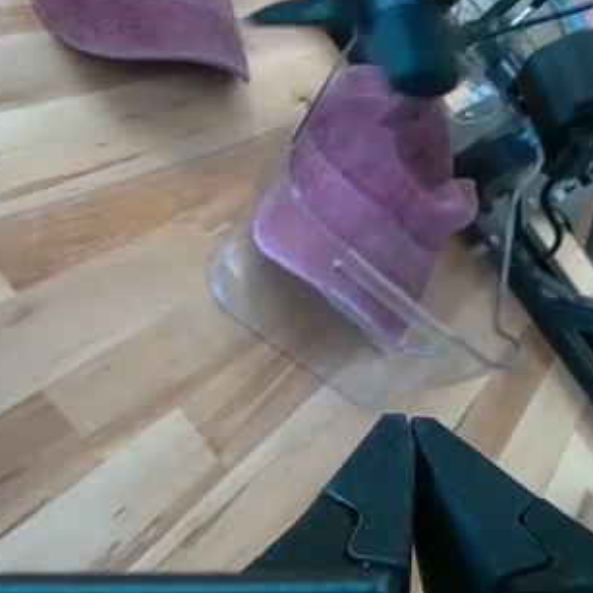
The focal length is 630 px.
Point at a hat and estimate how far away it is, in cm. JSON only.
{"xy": [118, 24], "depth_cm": 36.7}
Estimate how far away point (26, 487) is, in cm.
26.7
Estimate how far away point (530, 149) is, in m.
0.519
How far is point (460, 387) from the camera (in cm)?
48.6
